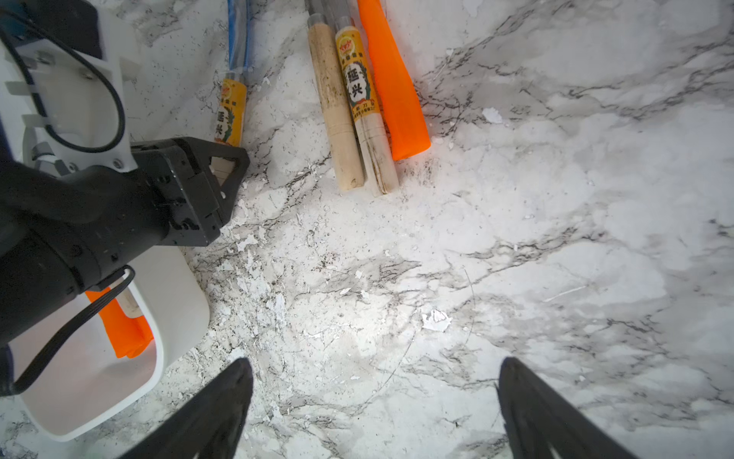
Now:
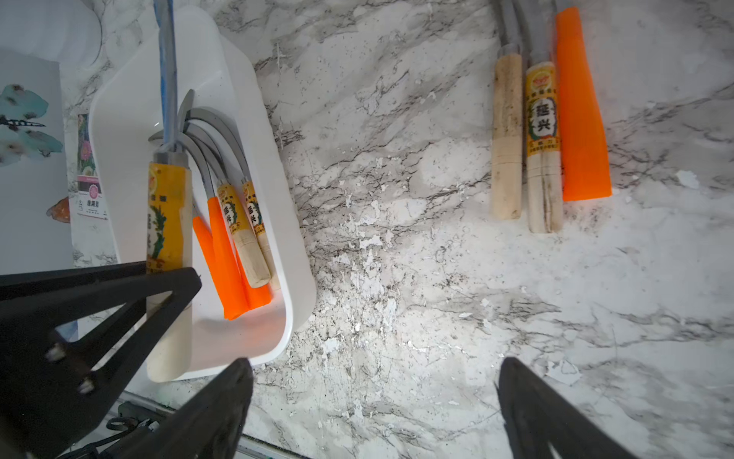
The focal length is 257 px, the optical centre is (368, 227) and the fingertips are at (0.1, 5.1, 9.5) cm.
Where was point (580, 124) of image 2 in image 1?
[391, 83]
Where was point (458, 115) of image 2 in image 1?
[294, 96]
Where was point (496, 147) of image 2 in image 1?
[324, 121]
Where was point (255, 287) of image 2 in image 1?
[133, 318]
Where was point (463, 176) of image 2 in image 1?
[312, 156]
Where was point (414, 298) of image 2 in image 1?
[298, 287]
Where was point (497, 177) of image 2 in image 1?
[332, 150]
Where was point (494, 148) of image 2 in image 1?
[326, 121]
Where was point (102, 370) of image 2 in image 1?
out of view
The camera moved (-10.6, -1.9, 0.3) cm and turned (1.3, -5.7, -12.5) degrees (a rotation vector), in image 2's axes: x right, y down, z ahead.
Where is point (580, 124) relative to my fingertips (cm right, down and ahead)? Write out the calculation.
In image 1: (391, 83)
Lens distortion: small
With the camera's turn undone = (391, 83) rotated by (-1.3, 5.7, 12.5) degrees = (447, 99)
Shift in x = 447 − 580 = -133 px
Pixels from centre = 447 − 368 = 79 px
Depth = (focal length × move right − pixels from centre × move ahead) / shift = (257 × (-10.6) − 79 × 0.3) / (-133) = (-2724.2 − 23.7) / (-133) = -2747.9 / (-133) = 20.7 cm
Right of the camera ≈ 17.1 cm
Down from the camera ≈ -7.7 cm
From the fingertips = (right, down, depth) − fingertips = (17.1, -7.7, 20.7) − (0.1, 5.1, 9.5) = (17.0, -12.8, 11.2) cm
Between the fingers? no
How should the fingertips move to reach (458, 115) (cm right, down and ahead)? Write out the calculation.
In image 1: (294, 96)
Lens distortion: small
With the camera's turn undone = (294, 96) rotated by (-1.3, 5.7, 12.5) degrees = (350, 96)
Shift in x = 350 − 458 = -108 px
Pixels from centre = 350 − 368 = -18 px
Depth = (focal length × move right − pixels from centre × move ahead) / shift = (257 × (-10.6) − (-18) × 0.3) / (-108) = (-2724.2 − (-5.4)) / (-108) = -2718.8 / (-108) = 25.2 cm
Right of the camera ≈ 8.8 cm
Down from the camera ≈ -10.2 cm
From the fingertips = (right, down, depth) − fingertips = (8.8, -10.2, 25.2) − (0.1, 5.1, 9.5) = (8.7, -15.3, 15.7) cm
Between the fingers? no
